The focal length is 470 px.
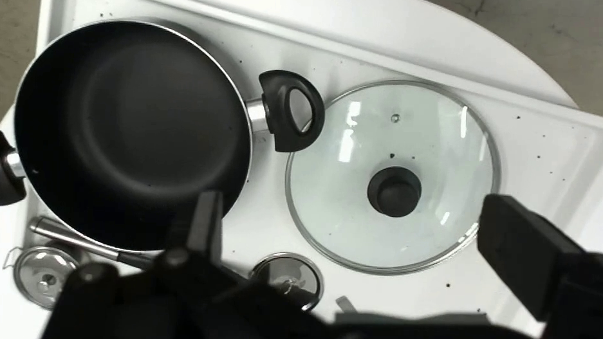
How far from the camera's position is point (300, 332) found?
8.8 centimetres

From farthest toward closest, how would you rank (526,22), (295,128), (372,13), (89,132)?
(526,22), (89,132), (372,13), (295,128)

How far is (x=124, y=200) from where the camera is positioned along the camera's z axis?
60.3 centimetres

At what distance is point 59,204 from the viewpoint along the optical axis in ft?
1.757

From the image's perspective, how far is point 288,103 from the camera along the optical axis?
0.465m

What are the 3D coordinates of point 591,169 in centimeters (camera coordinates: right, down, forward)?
(32.5, -0.1, 56.2)

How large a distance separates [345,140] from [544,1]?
968 mm

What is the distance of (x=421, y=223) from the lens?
609mm

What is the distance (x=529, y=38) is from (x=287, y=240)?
1006 mm

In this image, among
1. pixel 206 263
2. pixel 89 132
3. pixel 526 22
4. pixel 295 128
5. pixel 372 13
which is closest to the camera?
pixel 206 263

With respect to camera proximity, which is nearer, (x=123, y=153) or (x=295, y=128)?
(x=295, y=128)

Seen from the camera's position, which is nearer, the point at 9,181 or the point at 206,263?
the point at 206,263

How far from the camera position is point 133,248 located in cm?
54.2

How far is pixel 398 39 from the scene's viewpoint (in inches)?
21.11

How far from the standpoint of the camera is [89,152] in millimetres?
588

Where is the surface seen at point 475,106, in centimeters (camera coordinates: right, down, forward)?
(19.6, -7.2, 55.5)

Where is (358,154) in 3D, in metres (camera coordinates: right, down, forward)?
(0.067, -0.019, 0.578)

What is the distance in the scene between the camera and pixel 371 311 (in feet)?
2.194

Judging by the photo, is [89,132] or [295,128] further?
[89,132]

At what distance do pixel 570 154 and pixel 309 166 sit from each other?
0.980 feet

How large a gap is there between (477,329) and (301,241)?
52.5 centimetres

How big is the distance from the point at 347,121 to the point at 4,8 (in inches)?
50.49

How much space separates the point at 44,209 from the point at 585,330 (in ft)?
2.259
